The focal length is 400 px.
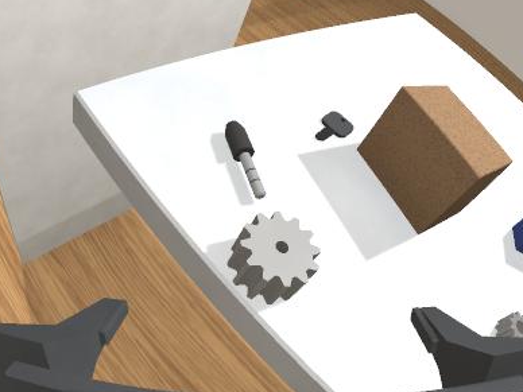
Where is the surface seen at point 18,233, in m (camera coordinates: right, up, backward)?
(-0.575, -0.101, -0.817)

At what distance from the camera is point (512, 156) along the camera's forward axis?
15.03 inches

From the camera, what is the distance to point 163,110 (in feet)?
0.779

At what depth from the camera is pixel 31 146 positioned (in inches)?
25.95

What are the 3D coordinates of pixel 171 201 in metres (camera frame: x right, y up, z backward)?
(-0.046, -0.003, -0.201)

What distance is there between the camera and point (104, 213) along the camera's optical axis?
105.8cm

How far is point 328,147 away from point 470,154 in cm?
9.8

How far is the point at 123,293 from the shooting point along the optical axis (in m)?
1.000

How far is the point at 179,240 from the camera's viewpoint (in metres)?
0.198

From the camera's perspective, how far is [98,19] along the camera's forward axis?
560mm

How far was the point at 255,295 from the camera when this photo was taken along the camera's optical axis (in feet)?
0.597

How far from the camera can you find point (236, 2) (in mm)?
771

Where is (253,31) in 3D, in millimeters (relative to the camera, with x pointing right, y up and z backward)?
(-43, 902, -2047)
